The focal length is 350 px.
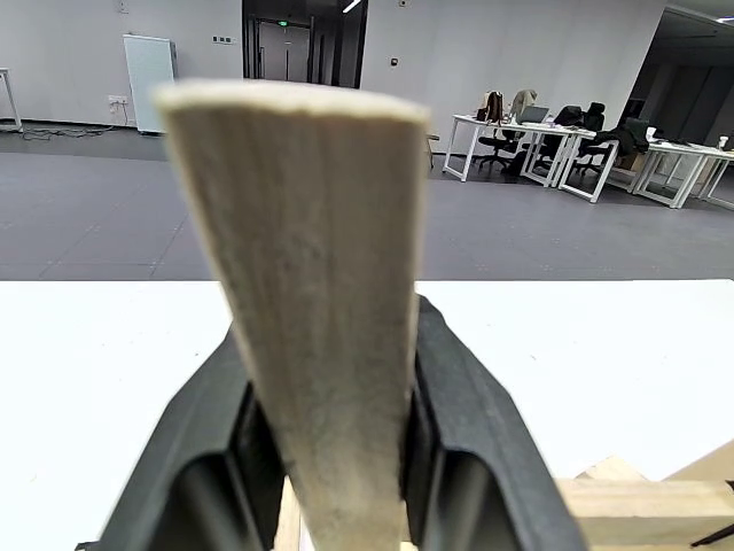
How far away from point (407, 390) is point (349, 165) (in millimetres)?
39

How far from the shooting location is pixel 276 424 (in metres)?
0.063

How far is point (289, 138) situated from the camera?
0.162 ft

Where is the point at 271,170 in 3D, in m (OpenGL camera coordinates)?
(-0.013, 0.017, -0.051)

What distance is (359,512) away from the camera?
77mm

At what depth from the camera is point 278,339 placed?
61 millimetres

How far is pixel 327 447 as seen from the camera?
64 millimetres

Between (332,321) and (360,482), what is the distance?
3.4 centimetres

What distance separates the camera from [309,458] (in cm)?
6.5

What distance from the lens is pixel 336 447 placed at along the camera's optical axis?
6.4 cm

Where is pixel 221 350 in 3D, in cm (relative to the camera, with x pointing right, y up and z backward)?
(-2.6, -1.2, -6.7)

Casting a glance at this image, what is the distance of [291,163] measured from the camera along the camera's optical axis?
0.050 meters

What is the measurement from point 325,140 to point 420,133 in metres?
0.014

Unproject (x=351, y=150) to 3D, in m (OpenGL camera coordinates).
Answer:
(-0.001, 0.019, -0.050)

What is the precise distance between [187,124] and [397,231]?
0.034m

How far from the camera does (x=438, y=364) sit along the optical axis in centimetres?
6.3
